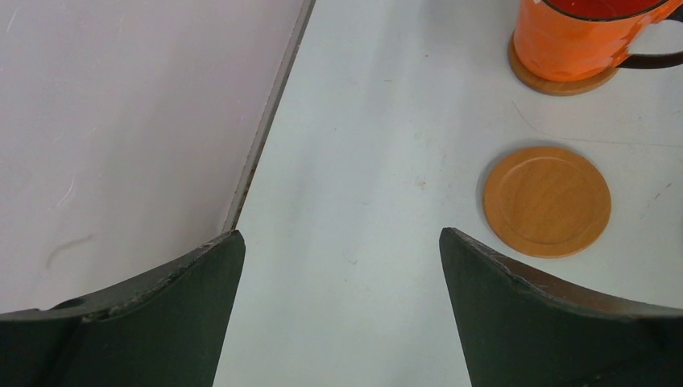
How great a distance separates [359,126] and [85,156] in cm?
22.8

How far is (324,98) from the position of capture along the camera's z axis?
1.176 feet

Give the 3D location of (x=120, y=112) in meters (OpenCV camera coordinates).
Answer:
(-0.177, -0.064, 0.271)

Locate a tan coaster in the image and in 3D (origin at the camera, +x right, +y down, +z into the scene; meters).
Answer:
(548,202), at (0.161, 0.007, 0.272)

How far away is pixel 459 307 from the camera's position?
12.6cm

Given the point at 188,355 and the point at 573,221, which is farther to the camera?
the point at 573,221

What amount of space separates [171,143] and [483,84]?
0.954ft

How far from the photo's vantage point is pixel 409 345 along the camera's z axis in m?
0.283

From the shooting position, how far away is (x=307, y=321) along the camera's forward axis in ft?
1.026

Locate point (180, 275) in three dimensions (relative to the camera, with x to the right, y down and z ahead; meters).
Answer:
(-0.045, 0.022, 0.094)

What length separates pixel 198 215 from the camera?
0.367m

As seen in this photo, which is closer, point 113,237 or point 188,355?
point 188,355

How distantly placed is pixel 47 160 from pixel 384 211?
0.840ft

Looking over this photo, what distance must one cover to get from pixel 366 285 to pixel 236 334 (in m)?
0.137

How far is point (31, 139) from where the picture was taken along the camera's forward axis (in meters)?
0.226

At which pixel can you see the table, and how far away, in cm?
(378,161), 32.6 cm

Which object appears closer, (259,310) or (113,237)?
(113,237)

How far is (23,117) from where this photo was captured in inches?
8.60

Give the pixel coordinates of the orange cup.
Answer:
(573, 36)

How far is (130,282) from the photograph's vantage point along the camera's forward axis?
0.294 ft
